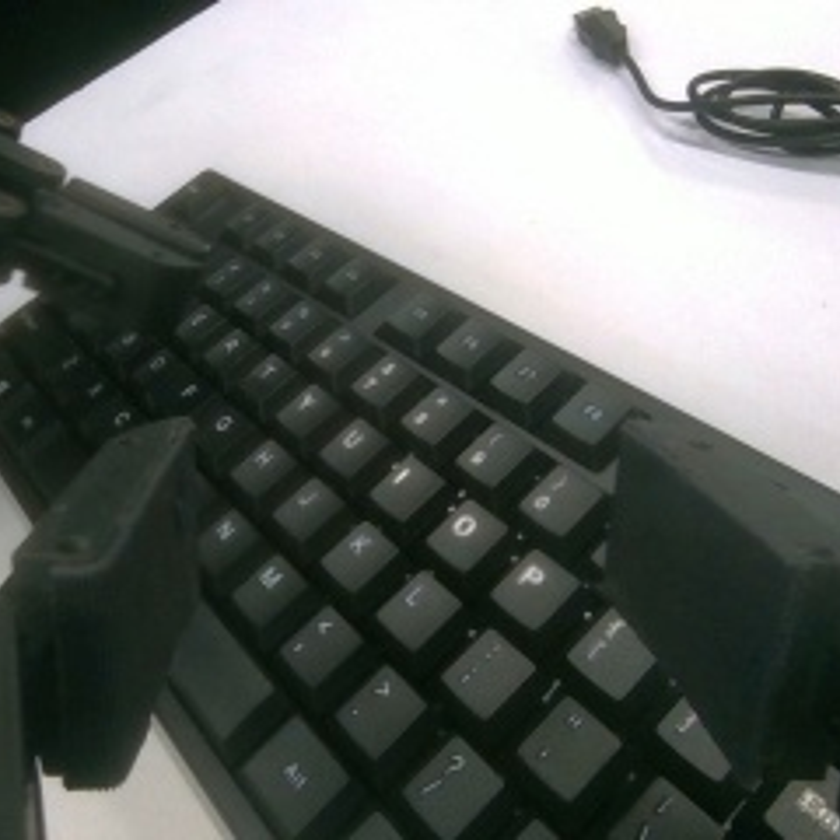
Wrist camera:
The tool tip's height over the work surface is 7.4cm.
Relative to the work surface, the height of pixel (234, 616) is 1.6cm.
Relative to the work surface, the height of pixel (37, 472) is 1.7cm.
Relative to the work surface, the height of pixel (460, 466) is 2.2cm.
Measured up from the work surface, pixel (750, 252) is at 0.0cm.
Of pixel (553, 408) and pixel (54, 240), pixel (553, 408) is lower.
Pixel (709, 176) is 0.0cm above the work surface.
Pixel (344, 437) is 2.2cm above the work surface.
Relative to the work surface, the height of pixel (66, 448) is 1.8cm.
